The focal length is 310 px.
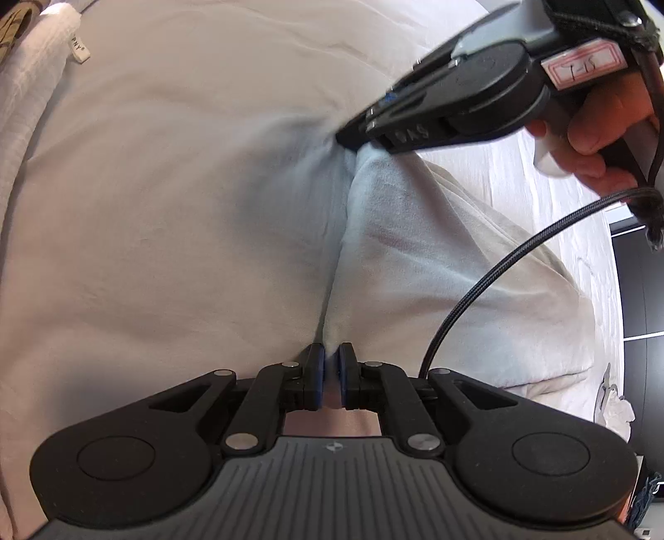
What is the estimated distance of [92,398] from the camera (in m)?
0.100

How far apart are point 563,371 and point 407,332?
0.235 m

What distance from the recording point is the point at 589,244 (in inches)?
20.12

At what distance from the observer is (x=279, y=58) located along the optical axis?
0.180 metres

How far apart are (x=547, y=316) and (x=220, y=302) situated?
287 mm

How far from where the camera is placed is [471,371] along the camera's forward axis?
0.197m

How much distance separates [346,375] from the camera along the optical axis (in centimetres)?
10.7

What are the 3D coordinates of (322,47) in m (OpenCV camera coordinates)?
(-0.011, -0.183, 0.203)

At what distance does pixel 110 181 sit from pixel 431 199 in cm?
19.2

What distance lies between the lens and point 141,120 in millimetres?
129

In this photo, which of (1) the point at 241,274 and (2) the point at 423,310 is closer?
(1) the point at 241,274

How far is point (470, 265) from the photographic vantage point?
0.684ft

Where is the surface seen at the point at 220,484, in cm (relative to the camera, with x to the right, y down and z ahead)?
(-2.1, 3.9, 4.5)

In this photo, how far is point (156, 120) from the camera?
0.134 meters

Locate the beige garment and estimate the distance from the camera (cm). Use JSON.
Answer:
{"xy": [165, 207], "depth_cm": 13.4}

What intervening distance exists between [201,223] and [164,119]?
67 mm

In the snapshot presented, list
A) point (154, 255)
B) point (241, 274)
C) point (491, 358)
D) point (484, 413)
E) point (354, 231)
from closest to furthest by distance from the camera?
point (484, 413)
point (154, 255)
point (241, 274)
point (354, 231)
point (491, 358)
